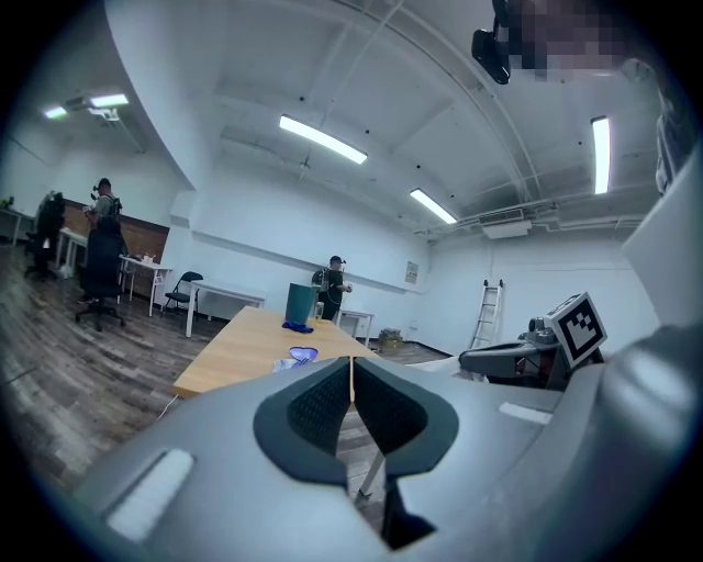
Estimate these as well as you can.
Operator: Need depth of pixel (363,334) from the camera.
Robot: It's roughly 362.0 cm from the lens.
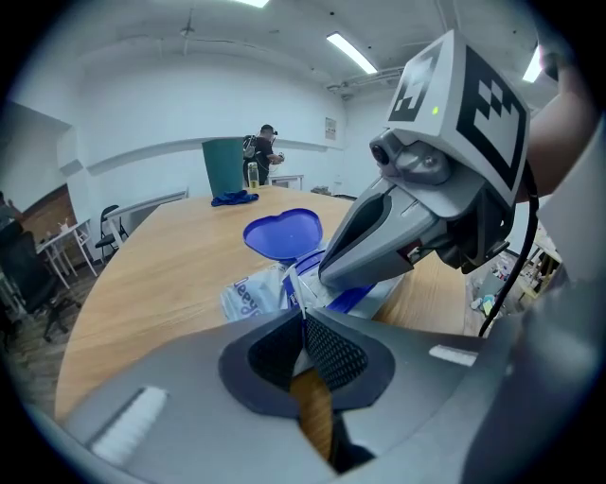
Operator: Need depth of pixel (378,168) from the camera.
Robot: It's roughly 323.4 cm from the lens.
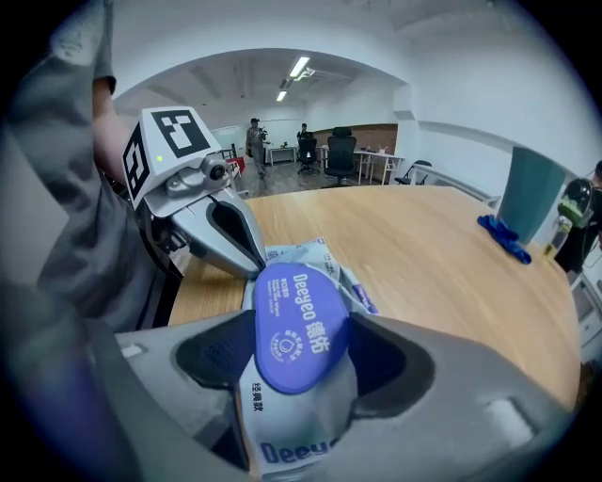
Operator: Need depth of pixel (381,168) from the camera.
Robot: It's roughly 274.6 cm from the lens.
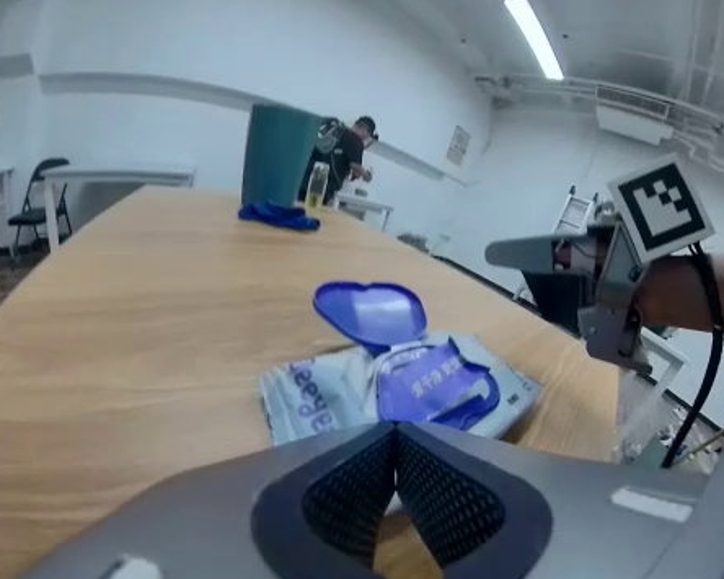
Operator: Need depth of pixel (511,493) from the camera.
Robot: It's roughly 4.7 cm from the lens.
